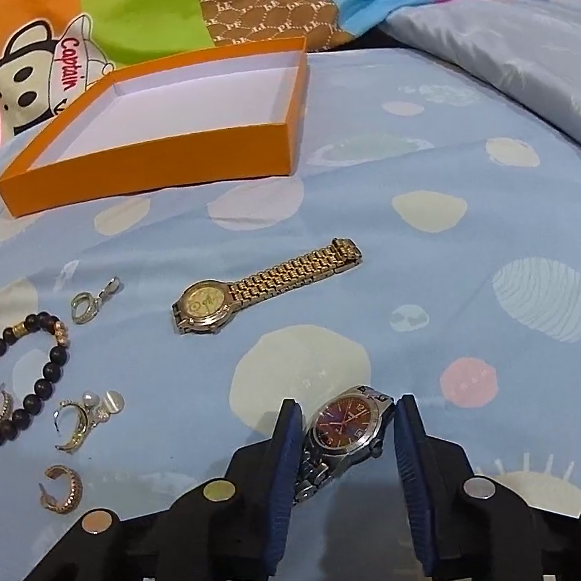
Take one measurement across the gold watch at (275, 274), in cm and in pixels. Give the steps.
Actual size ≈ 8.0 cm
Opposite edges: (174, 322), (350, 240)
Apparent size = √((350 - 174)² + (322 - 240)²) = 194 px
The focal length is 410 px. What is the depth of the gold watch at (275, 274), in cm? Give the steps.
Distance = focal length × actual size / apparent size = 410 × 8.0 / 194 = 16.9 cm
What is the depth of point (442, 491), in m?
0.08
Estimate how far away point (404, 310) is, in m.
0.15
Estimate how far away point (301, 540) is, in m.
0.10
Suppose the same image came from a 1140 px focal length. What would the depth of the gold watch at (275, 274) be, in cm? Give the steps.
Distance = focal length × actual size / apparent size = 1140 × 8.0 / 194 = 47.0 cm
